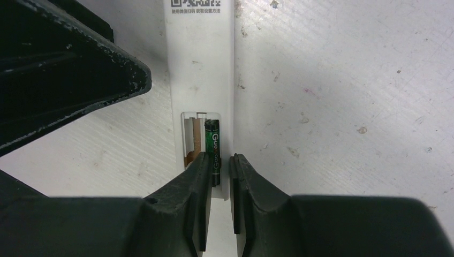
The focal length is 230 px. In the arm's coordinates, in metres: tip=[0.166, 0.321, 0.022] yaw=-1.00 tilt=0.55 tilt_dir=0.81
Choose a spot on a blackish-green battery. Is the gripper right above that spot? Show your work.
Blackish-green battery: pixel (212, 123)
Where the gripper would land: (220, 156)
Gap right in the image ≈ -0.004 m
Gap up in the image ≈ 0.023 m
Image right, in the arm's axes = (cos(yaw), sin(yaw)) = (cos(-1.00), sin(-1.00)) = (0.540, -0.841)
Image up, in the arm's axes = (-sin(yaw), cos(yaw)) = (0.841, 0.540)
Move = gap right × image right + gap up × image up = -0.004 × (0.540, -0.841) + 0.023 × (0.841, 0.540) = (0.017, 0.016) m
New position = tip + move = (0.166, 0.321) + (0.017, 0.016) = (0.183, 0.337) m
Length of the move = √(0.017² + 0.016²) = 0.023 m
Lined up (within 0.02 m)? 0.023 ≥ 0.02, so no
